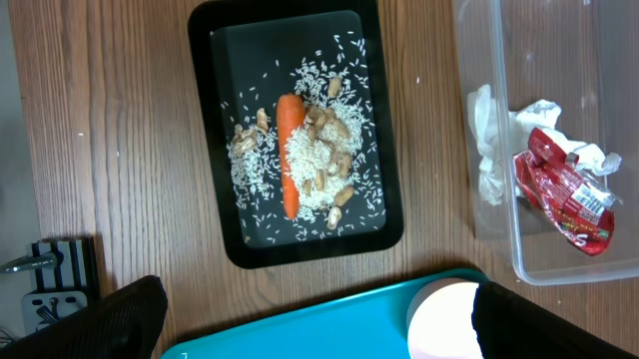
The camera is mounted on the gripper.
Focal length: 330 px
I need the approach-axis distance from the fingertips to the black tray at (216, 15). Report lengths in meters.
0.315

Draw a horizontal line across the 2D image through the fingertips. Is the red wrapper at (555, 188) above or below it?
above

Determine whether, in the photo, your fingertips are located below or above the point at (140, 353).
above

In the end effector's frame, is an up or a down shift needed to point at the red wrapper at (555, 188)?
down

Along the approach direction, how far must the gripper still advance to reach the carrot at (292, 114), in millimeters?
255

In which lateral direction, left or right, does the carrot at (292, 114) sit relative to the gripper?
left

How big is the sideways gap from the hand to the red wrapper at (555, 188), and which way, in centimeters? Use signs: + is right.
22.1

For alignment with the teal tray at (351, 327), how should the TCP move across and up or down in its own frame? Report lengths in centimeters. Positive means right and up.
3.7, -25.1

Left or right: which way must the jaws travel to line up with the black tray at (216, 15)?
left

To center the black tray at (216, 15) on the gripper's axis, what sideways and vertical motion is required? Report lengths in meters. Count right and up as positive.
-0.112, 0.079

